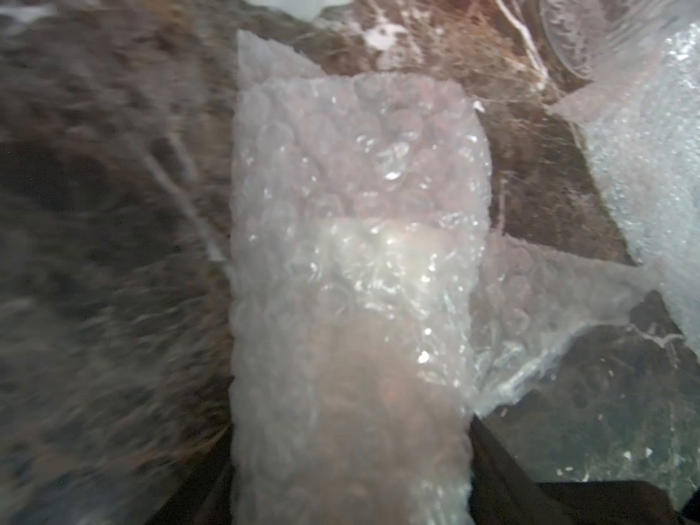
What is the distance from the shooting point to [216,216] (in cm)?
11.0

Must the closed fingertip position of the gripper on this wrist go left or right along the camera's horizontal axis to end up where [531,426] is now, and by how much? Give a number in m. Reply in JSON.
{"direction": "right", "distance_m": 0.102}

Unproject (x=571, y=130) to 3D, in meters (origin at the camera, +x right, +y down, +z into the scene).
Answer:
(0.154, -0.087, 0.200)

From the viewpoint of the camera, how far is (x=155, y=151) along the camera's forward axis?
0.339ft

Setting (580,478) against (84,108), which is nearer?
(84,108)

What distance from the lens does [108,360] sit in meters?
0.096

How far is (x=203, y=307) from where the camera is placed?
0.107 m

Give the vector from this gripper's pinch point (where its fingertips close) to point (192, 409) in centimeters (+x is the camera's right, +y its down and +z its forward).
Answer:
(-5.6, 0.0, 0.7)

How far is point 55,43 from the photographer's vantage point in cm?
9.4

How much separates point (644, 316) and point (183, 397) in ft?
1.012

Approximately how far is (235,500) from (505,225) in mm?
170

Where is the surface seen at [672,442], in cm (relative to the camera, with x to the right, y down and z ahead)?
(25.2, 13.1, 22.9)

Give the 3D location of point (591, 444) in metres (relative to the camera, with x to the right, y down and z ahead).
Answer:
(0.156, 0.110, 0.190)

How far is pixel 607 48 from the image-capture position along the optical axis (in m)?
0.193

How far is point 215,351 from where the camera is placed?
0.108m

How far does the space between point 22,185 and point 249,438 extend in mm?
98

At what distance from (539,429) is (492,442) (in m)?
0.128

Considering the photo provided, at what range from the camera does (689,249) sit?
0.857 ft

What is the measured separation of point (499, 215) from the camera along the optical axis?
0.550 feet

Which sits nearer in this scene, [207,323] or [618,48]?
[207,323]

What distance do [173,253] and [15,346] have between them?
47mm

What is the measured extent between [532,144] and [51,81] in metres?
0.230

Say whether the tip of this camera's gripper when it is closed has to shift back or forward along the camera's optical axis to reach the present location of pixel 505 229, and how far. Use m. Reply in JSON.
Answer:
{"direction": "forward", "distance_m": 0.072}

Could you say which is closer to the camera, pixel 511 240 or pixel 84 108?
pixel 84 108

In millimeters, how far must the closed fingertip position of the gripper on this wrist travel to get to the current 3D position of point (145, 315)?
77
